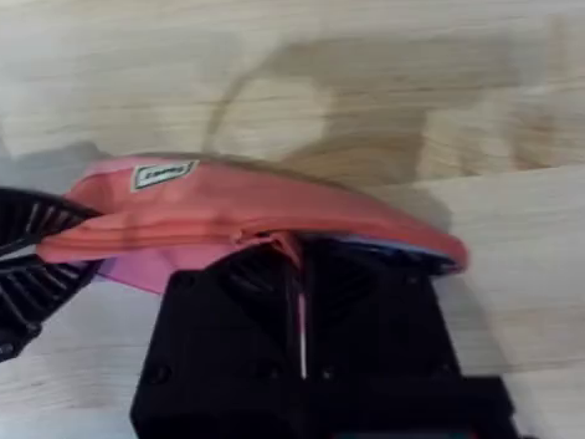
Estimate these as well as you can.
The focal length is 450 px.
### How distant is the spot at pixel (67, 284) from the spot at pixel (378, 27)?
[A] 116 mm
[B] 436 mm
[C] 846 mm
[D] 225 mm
D

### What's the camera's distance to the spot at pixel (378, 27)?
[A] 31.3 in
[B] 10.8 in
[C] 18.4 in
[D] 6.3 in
B

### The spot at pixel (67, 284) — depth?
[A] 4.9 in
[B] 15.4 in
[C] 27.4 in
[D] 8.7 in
D

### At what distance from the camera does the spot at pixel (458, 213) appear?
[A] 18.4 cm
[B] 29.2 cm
B

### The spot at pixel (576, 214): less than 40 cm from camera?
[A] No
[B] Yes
B

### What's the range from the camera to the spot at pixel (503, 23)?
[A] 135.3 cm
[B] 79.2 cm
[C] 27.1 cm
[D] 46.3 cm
C

